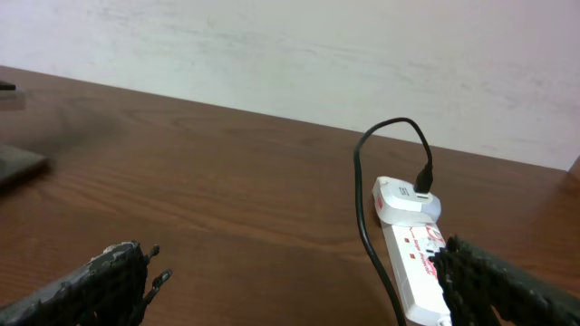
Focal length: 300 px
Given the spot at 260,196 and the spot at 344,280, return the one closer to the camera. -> The spot at 344,280 is the nearer one.
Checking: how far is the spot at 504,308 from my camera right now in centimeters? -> Around 6.5 centimetres.
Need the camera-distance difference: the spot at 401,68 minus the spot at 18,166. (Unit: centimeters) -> Around 20.8 centimetres deeper.
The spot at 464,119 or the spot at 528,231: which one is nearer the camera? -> I'd say the spot at 528,231.
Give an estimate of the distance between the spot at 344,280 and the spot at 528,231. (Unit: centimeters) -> That's roughly 31.8 centimetres.
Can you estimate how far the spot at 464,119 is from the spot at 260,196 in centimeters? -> roughly 46.4 centimetres
